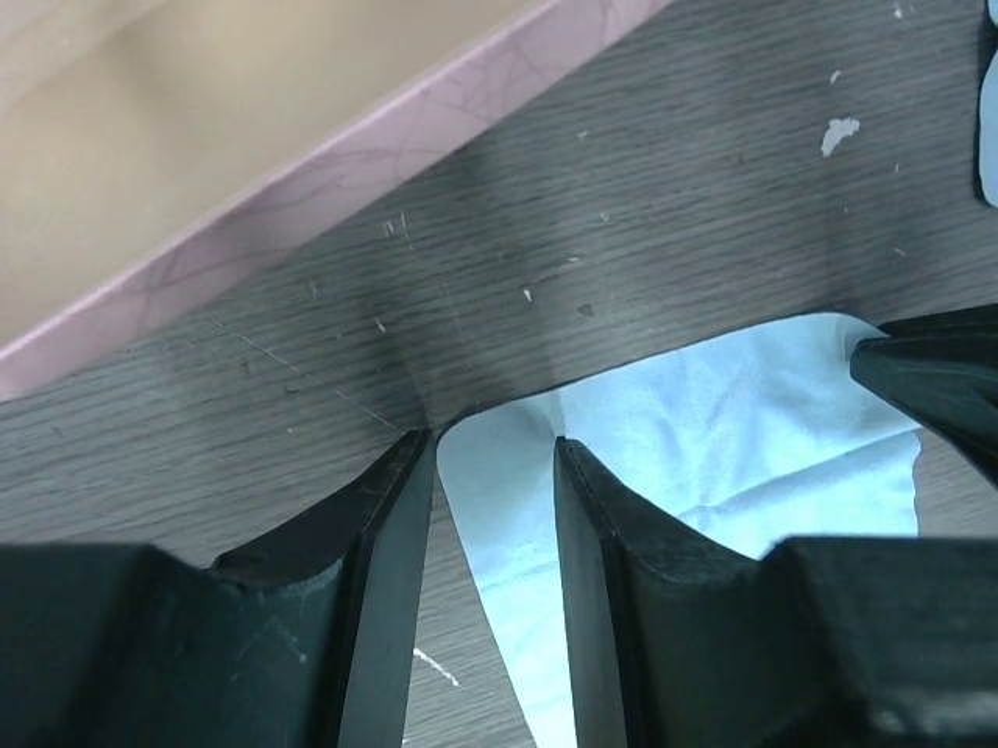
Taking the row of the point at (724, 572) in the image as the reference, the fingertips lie above it.
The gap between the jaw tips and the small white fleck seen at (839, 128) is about 4 in.
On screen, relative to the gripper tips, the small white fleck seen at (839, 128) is higher.
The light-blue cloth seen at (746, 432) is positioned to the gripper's right.
